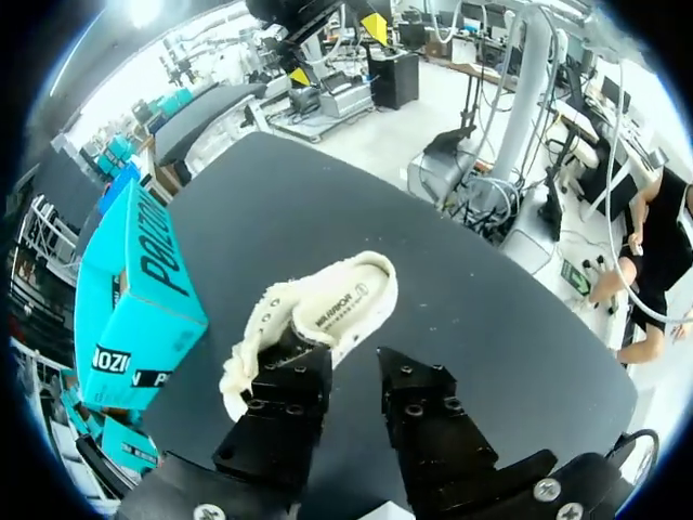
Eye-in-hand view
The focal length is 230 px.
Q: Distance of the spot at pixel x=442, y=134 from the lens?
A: Close to 31.5 inches.
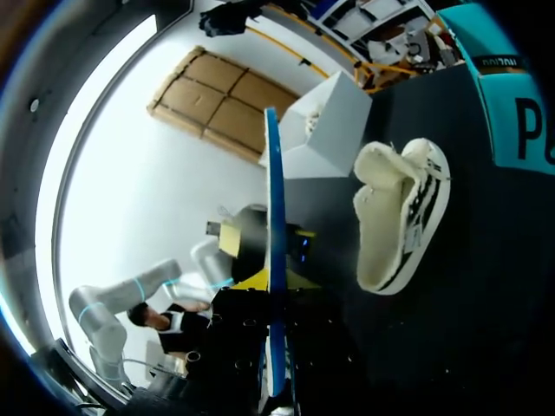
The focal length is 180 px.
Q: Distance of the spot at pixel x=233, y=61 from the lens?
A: Close to 51.4 inches.
